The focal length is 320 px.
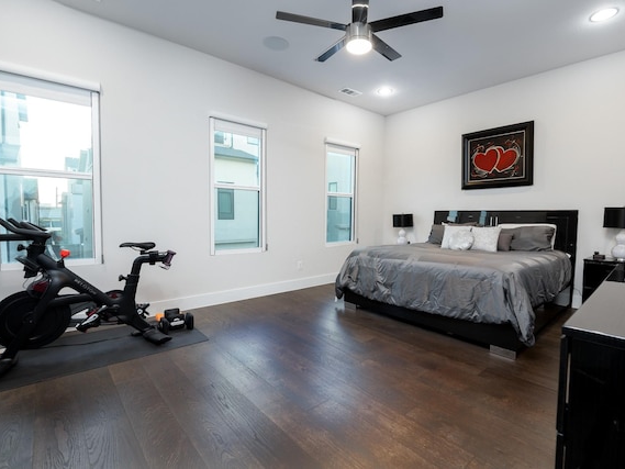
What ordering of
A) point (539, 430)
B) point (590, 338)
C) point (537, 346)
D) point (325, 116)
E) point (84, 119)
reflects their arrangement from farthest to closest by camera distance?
point (325, 116) → point (84, 119) → point (537, 346) → point (539, 430) → point (590, 338)

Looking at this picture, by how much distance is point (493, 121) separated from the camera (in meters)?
4.52

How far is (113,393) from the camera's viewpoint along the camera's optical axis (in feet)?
6.85

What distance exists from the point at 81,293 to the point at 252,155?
2.55m

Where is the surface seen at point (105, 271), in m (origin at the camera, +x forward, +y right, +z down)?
(3.34, -2.09, 0.38)

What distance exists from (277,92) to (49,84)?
251 cm

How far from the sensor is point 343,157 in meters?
5.54

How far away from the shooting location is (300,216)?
16.0ft

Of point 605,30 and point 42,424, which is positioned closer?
point 42,424

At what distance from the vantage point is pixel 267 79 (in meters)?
4.44

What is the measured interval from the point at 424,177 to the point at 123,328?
4.79 meters

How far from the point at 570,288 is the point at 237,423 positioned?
413cm

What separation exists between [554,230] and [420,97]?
277 centimetres

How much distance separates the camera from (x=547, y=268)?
3.05 metres

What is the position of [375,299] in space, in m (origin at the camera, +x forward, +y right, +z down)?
(3.47, 0.69, 0.71)

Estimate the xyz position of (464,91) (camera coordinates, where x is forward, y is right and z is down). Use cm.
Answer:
(474, 232, -218)

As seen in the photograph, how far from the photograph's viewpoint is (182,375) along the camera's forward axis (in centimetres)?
231

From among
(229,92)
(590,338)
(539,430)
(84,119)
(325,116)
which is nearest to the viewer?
(590,338)

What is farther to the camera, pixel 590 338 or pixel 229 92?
pixel 229 92

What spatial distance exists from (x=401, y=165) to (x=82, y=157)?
4.67 metres

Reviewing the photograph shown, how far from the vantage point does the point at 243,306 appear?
3.95 metres

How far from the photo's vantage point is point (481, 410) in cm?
182

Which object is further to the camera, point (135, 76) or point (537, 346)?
point (135, 76)
